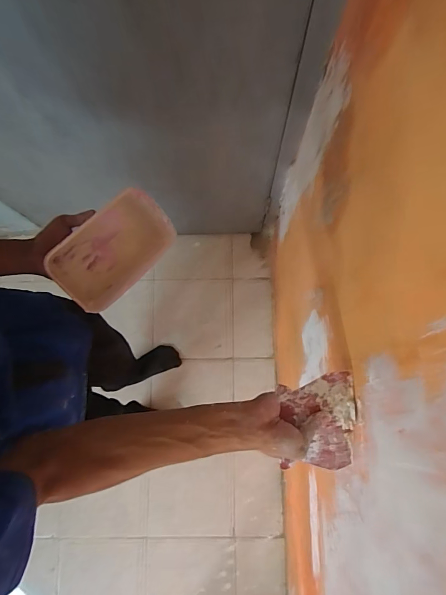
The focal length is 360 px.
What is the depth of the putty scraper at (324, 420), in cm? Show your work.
Edges: (331, 372), (331, 470)
Real size: about 12.5 cm
Apparent size = 470 - 372 = 98 px
Distance from the camera = focal length * real size / apparent size = 360 * 12.5 / 98 = 45.9 cm
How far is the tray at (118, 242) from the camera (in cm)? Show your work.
Edges: (64, 292), (161, 208)
Real size: about 20.0 cm
Apparent size = sqrt((161 - 64)^2 + (292 - 208)^2) = 128 px
Distance from the camera = focal length * real size / apparent size = 360 * 20.0 / 128 = 56.2 cm
